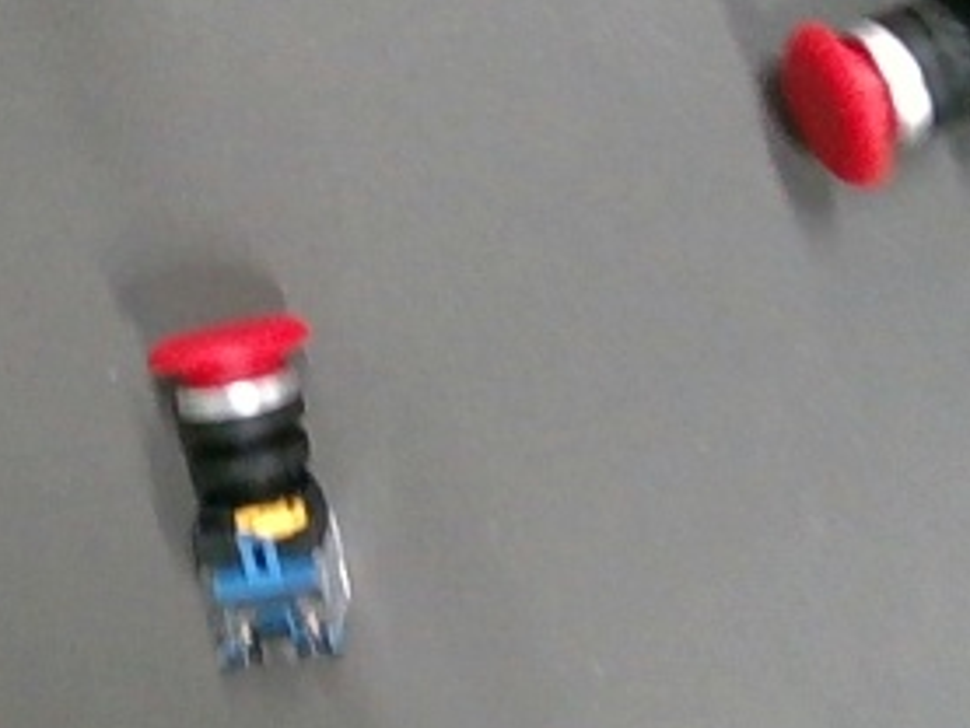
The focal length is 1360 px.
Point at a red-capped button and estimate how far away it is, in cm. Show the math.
Pixel: (222, 355)
Opposite edges: (149, 367), (307, 338)
Size in the image = sqrt((307 - 149)**2 + (367 - 338)**2) = 161 px
True size ~ 3.6 cm
Distance = focal length * true size / size in the image = 1360 * 3.6 / 161 = 30.4 cm
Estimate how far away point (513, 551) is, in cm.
33.8
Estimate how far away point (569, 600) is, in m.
0.340
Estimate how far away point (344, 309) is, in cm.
33.1
